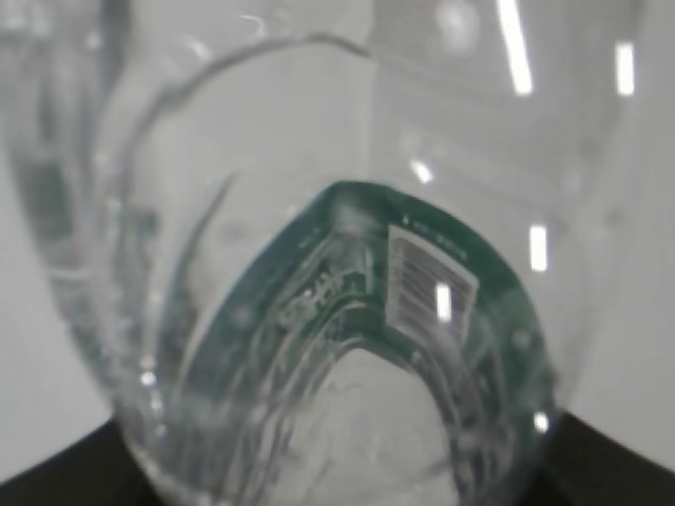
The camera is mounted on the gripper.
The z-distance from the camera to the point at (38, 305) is 37.8 cm.
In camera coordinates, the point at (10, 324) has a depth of 36.7 cm.
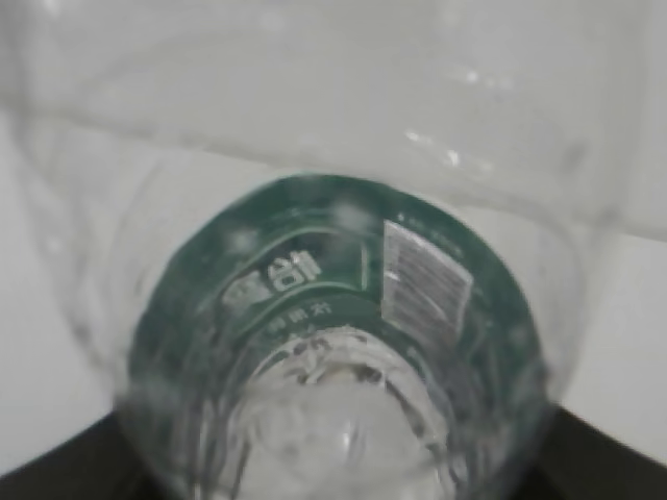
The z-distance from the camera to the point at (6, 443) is 33.7 cm.
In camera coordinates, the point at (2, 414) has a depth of 35.2 cm.
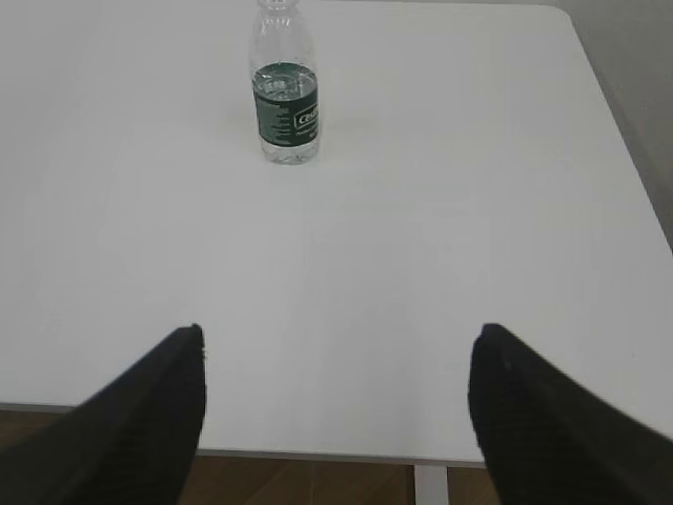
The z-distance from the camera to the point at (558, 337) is 40.3 cm.
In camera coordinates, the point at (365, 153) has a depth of 53.3 cm.
